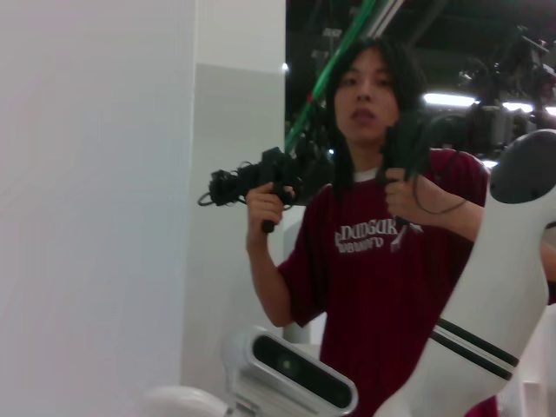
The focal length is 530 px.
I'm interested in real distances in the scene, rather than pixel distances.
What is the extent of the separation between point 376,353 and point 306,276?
223 mm

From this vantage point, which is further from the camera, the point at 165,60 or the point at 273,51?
the point at 273,51

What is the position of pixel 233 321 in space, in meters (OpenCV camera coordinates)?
(-0.123, 0.350, 1.679)

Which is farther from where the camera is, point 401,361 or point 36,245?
point 401,361

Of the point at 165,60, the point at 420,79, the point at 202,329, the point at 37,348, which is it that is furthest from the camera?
the point at 202,329

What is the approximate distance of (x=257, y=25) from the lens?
1967mm

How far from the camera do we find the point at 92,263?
29.81 inches

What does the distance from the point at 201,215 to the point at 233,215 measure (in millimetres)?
104

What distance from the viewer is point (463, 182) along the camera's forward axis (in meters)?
0.987

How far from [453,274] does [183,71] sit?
602 mm

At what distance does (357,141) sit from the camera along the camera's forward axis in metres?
1.108

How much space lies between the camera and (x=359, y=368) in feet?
3.449

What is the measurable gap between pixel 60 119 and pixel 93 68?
0.101 meters

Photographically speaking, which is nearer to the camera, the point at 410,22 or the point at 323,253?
the point at 323,253

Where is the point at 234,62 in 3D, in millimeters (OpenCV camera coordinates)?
(-133, -532, 1908)

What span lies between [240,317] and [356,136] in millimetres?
814

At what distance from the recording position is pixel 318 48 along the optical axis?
5163mm

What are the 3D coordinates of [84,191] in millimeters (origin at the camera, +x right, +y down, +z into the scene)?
(-275, -28, 783)

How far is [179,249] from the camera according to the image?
78.8 cm

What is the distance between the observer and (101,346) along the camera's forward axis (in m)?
0.730

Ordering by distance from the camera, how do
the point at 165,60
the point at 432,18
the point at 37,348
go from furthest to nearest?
the point at 432,18, the point at 165,60, the point at 37,348

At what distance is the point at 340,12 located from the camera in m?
4.811

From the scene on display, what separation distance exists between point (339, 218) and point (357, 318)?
0.687ft
